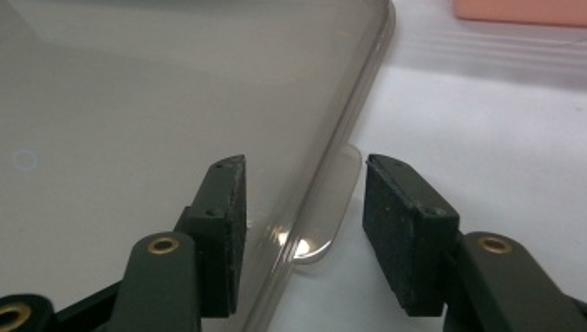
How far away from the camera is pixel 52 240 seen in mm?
131

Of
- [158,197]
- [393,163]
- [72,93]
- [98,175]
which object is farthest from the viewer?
[72,93]

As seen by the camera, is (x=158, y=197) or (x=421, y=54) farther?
(x=421, y=54)

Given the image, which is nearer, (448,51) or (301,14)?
(448,51)

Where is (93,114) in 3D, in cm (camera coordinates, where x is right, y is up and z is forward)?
(-9.5, 2.4, 16.8)

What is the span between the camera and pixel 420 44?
152mm

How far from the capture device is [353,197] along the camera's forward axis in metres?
0.118

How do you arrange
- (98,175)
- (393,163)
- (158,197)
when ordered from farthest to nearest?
1. (98,175)
2. (158,197)
3. (393,163)

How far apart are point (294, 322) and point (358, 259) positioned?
0.025 meters

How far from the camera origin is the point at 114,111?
16.7cm

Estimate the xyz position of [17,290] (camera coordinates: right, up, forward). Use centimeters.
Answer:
(-8.4, -3.8, 10.6)

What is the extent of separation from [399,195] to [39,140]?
168 millimetres

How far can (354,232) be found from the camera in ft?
0.363

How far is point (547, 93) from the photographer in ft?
0.413

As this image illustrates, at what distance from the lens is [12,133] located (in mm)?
173

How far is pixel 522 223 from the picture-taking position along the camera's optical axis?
0.336ft

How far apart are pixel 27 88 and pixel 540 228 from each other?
24.0cm

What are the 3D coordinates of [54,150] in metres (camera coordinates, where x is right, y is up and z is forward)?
(-0.108, 0.007, 0.159)

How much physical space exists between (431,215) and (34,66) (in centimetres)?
23.4

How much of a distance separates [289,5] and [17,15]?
20.4cm

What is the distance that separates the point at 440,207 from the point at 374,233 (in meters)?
0.030

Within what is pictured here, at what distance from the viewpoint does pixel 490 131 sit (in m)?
0.122

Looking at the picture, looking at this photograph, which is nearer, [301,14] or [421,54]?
[421,54]
